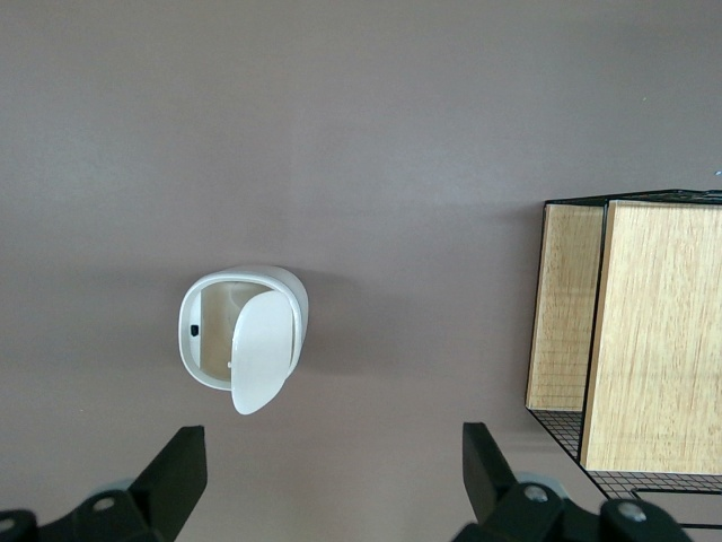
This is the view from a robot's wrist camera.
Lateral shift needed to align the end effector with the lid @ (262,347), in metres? About 0.101m left, I think.
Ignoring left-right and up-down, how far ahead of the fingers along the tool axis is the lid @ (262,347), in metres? About 0.295m.
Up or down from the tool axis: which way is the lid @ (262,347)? You'd move down.
